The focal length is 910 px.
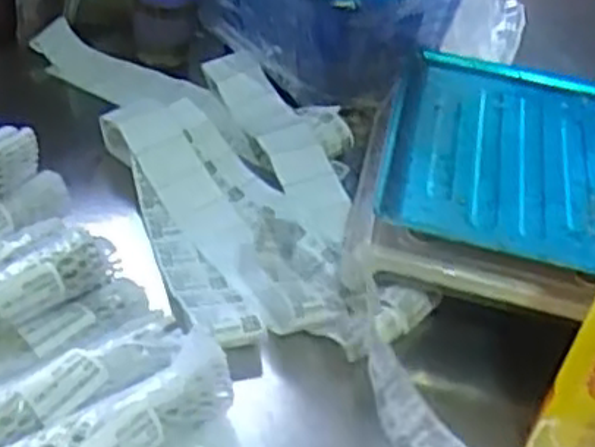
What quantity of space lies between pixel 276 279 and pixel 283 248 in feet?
0.114

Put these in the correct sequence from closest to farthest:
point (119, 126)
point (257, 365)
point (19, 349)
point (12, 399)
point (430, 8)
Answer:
point (12, 399) < point (19, 349) < point (257, 365) < point (119, 126) < point (430, 8)

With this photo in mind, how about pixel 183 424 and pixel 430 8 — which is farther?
pixel 430 8

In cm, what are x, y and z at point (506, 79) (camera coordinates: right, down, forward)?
(22.7, -15.7, 100.8)

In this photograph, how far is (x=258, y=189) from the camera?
0.967 meters

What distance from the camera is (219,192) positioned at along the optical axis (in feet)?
3.142

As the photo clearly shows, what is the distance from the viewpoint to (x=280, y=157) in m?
1.003

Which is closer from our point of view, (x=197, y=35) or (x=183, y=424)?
(x=183, y=424)

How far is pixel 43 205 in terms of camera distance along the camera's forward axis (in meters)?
0.841

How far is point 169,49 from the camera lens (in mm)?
1086

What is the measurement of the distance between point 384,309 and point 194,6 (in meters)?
0.428

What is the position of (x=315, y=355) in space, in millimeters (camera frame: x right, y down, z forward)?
(16, 120, 851)

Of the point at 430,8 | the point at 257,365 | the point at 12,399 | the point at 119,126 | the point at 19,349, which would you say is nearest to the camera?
the point at 12,399

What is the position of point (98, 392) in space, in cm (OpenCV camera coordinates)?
(-14.4, 12.2, 66.3)

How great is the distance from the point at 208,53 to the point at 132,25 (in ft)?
0.346

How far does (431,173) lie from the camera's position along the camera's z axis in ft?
2.857

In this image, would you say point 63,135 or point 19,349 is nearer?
point 19,349

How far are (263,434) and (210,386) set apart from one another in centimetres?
12.4

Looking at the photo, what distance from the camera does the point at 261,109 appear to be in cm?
104.4

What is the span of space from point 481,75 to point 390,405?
0.425 m

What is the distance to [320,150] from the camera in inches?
39.82

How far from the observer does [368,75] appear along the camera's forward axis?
3.331 ft

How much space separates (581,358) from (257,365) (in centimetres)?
27.3
